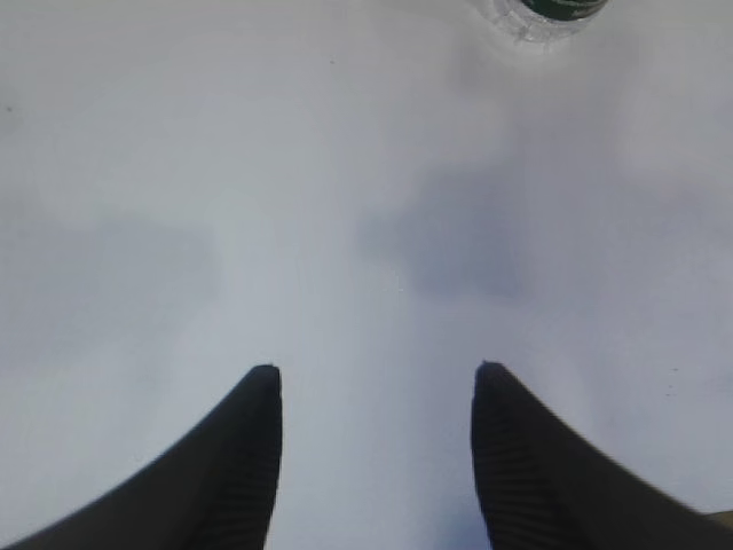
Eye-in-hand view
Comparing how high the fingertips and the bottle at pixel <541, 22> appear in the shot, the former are lower.
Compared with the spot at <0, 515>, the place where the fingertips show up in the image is higher.
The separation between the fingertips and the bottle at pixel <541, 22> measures 239 mm.
